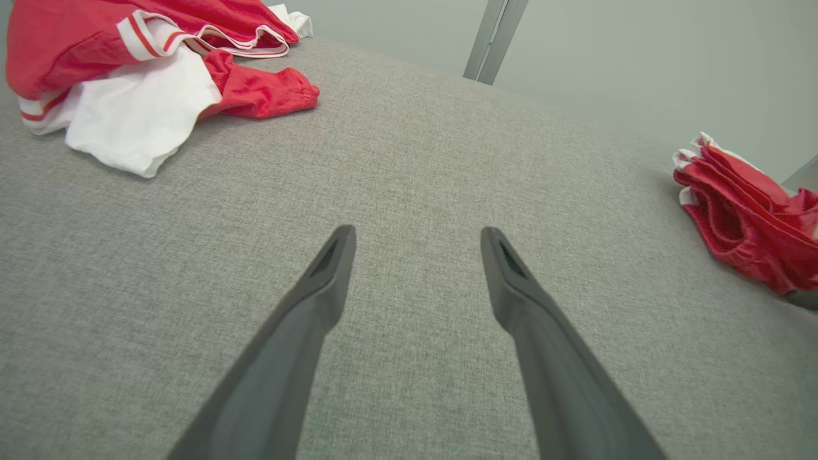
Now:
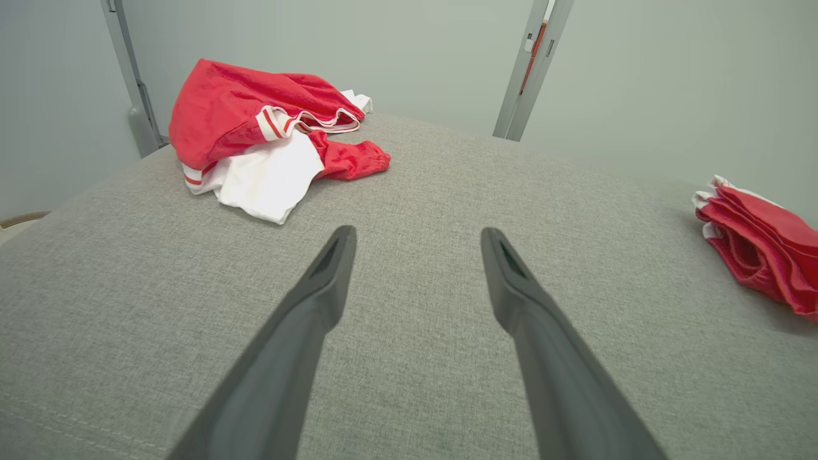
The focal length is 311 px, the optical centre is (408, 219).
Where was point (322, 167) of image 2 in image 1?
[216, 99]
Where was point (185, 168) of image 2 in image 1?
[18, 98]
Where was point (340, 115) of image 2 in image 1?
[262, 34]
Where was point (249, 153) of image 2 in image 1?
[114, 78]
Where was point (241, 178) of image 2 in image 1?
[98, 113]
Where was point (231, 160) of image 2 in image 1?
[84, 86]
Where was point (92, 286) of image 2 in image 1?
out of view
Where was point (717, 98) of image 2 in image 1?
[700, 51]
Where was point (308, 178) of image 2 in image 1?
[194, 114]
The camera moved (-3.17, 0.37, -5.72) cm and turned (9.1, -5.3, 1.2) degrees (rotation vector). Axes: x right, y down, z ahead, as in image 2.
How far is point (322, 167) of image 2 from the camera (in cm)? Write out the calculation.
Same point in image 1: (216, 99)
Lens distortion: small
Corrected for the turn = (216, 99) rotated by (-9.1, 5.3, -1.2) degrees = (259, 161)
Disparity in x = 259 − 322 = -63 px
Pixels from centre = 259 − 408 = -149 px
Depth = (focal length × move right − pixels from centre × move ahead) ÷ disparity = (311 × (-3.17) − (-149) × (-5.72)) ÷ (-63) = (-985.87 − 852.28) ÷ (-63) = -1838.15 ÷ (-63) = 29.2 cm
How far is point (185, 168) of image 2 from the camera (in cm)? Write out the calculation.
Same point in image 1: (18, 98)
Lens distortion: too large to triangulate
Depth ≈ 25.7 cm
